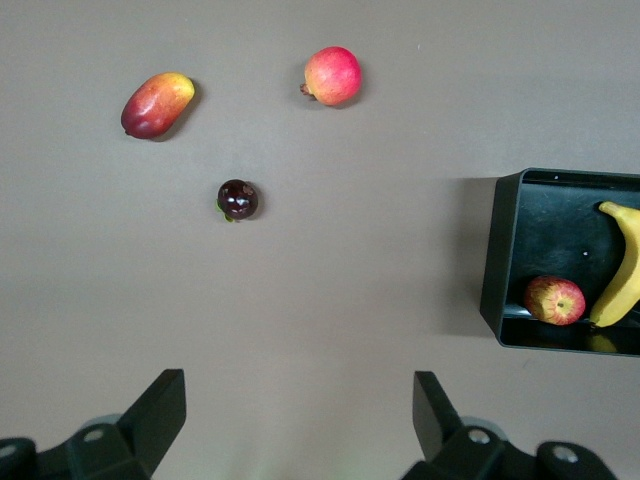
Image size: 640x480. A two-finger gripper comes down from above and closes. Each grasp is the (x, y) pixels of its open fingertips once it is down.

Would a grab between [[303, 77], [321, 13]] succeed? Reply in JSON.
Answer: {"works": false, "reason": "slips"}

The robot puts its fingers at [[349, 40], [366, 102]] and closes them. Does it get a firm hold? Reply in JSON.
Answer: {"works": false, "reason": "slips"}

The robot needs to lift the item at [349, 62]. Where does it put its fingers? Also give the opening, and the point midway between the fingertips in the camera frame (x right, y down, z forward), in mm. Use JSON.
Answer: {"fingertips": [[300, 81], [363, 73]], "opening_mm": 90, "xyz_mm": [12, -234, 543]}

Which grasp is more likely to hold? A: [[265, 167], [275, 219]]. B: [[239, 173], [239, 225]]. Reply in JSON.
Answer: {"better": "B", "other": "misses"}

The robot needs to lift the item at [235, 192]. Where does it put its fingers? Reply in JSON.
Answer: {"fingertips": [[235, 172], [245, 224]]}

